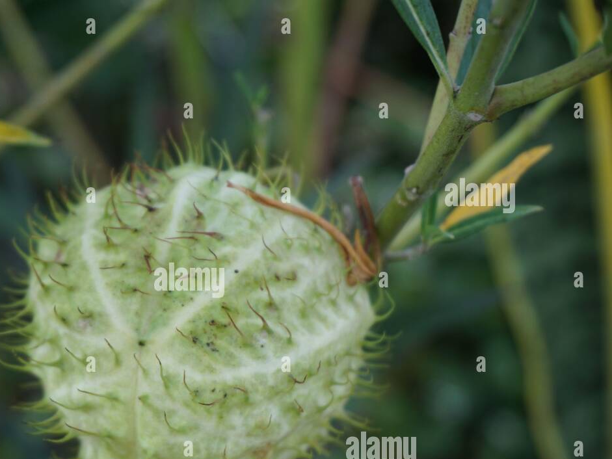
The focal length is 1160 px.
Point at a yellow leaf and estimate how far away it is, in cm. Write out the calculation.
Pixel: (497, 179)
Edge pixels: (442, 230), (549, 145)
Apparent size = √((549 - 442)² + (230 - 145)²) = 137 px
Physical size ≈ 2.2 cm
Depth = focal length · physical size / apparent size = 1160 · 2.2 / 137 = 18.6 cm
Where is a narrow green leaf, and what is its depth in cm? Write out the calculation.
Pixel: (488, 221)
Edge pixels: (439, 240), (538, 205)
Apparent size = √((538 - 439)² + (240 - 205)²) = 105 px
Physical size ≈ 1.6 cm
Depth = focal length · physical size / apparent size = 1160 · 1.6 / 105 = 17.7 cm
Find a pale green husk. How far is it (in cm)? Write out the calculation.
Pixel: (190, 335)
Edge pixels: (23, 253), (345, 401)
Apparent size = √((345 - 23)² + (401 - 253)²) = 354 px
Physical size ≈ 5.7 cm
Depth = focal length · physical size / apparent size = 1160 · 5.7 / 354 = 18.7 cm
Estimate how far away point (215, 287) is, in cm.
18.3
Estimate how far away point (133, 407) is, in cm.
18.6
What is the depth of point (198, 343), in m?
0.182
